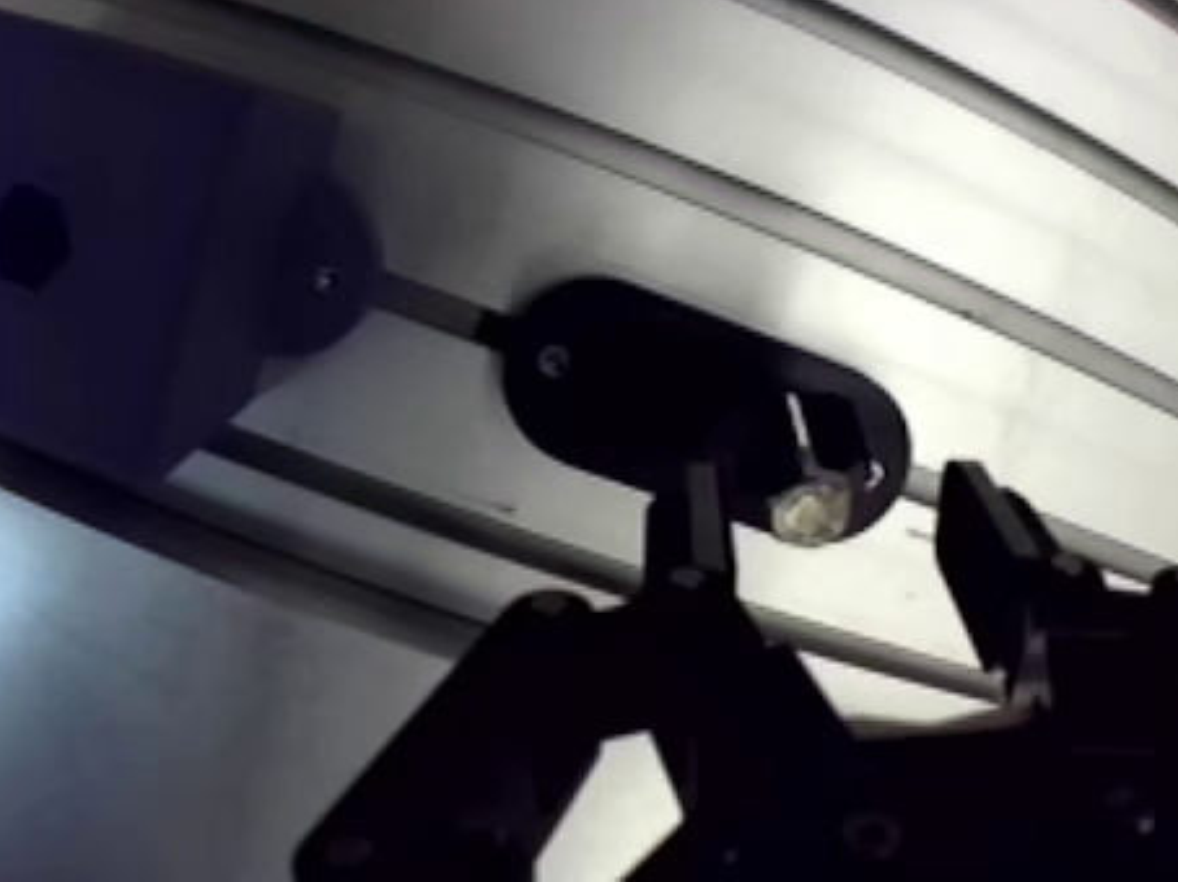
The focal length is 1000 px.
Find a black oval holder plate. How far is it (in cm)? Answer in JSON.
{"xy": [647, 385], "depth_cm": 23.1}
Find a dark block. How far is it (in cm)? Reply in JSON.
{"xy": [107, 172], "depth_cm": 15.3}
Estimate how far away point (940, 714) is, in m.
0.277
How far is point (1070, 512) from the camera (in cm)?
26.6
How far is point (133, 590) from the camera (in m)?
0.232
